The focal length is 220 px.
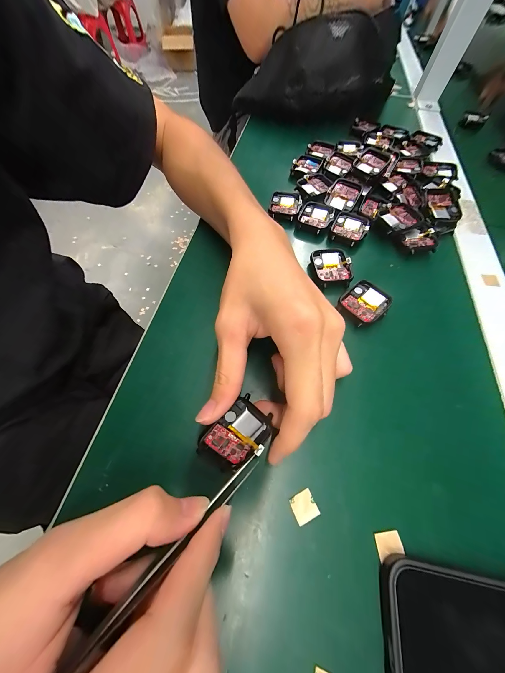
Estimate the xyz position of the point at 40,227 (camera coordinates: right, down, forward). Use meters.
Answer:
(-0.221, -0.114, 0.227)

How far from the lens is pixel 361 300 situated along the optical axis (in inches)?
8.05

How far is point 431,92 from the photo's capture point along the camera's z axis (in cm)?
44.8

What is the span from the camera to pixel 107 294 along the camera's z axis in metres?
0.38

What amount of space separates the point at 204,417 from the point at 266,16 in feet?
2.62

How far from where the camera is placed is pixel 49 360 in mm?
280

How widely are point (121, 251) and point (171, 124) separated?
1224 mm

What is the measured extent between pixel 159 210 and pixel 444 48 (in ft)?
4.81

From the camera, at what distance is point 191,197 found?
25.0 centimetres

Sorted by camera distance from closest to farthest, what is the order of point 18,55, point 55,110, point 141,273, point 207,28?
1. point 18,55
2. point 55,110
3. point 207,28
4. point 141,273

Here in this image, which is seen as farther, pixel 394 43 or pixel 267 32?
pixel 267 32

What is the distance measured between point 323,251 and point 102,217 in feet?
5.42

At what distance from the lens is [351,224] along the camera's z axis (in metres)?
0.25

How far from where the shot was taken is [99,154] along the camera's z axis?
0.22m

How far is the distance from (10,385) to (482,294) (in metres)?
0.53

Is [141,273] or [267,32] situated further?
[141,273]

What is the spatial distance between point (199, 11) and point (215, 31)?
89 mm

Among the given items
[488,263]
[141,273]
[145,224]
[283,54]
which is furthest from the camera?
[145,224]

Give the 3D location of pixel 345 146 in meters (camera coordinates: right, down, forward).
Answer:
(0.140, -0.287, 0.327)

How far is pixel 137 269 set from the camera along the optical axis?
1207 millimetres

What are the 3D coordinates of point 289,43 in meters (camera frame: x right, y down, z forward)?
(0.069, -0.544, 0.403)

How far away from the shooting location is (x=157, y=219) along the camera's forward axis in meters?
1.39

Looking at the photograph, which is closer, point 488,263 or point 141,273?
point 488,263
